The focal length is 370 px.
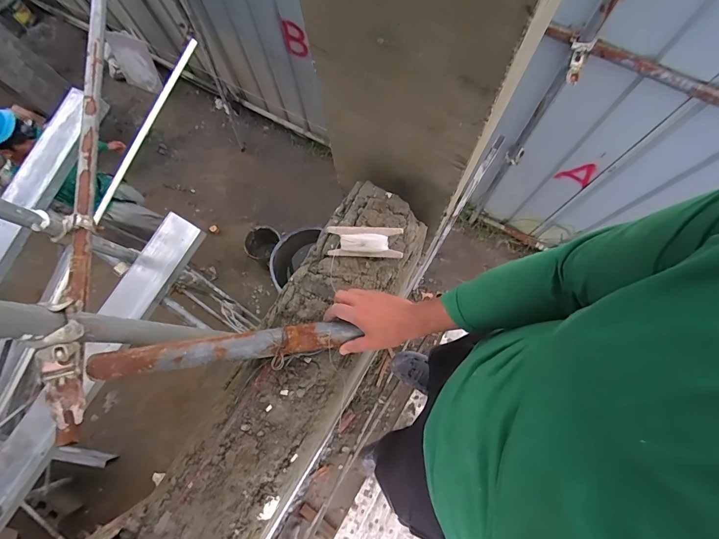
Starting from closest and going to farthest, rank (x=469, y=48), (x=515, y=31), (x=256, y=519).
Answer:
(x=515, y=31) → (x=469, y=48) → (x=256, y=519)

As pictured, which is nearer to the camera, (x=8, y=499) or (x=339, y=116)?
(x=339, y=116)

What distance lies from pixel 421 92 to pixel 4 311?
0.627m

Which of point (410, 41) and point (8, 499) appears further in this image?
point (8, 499)

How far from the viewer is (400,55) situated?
1.621 feet

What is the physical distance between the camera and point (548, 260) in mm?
431

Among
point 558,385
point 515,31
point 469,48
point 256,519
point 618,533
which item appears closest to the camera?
point 618,533

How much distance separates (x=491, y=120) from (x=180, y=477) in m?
1.004

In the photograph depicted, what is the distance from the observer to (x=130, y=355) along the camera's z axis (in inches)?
25.26

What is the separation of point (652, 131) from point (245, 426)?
6.279 feet

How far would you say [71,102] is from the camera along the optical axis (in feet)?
4.849

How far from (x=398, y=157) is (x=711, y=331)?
0.616 m

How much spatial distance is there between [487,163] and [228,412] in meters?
0.898

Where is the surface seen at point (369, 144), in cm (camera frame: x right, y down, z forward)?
(2.0, -25.5, 76.1)

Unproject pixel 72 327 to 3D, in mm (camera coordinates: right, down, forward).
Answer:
(-413, 83, 537)

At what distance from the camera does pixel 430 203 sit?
83.5 centimetres

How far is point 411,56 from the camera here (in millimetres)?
484

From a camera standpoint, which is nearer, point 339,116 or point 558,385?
point 558,385

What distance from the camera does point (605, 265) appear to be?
0.367 m

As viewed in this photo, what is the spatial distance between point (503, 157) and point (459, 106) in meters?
1.861

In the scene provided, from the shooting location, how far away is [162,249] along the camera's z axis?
1.380 meters

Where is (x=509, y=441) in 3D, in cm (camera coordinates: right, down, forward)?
(12.8, 14.7, 31.9)

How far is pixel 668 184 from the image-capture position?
1.875m
